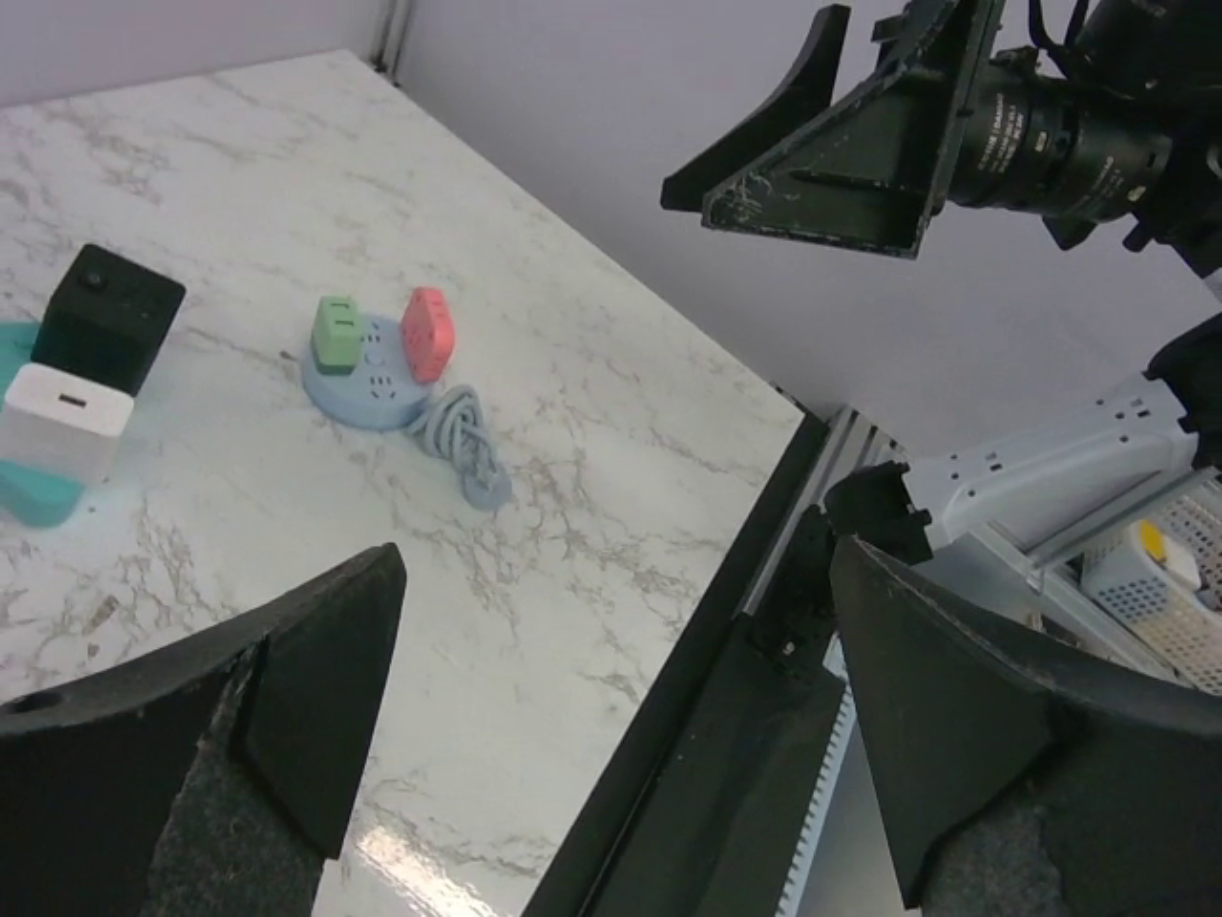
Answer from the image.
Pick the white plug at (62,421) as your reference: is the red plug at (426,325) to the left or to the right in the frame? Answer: right
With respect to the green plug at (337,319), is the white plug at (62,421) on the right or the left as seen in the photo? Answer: left
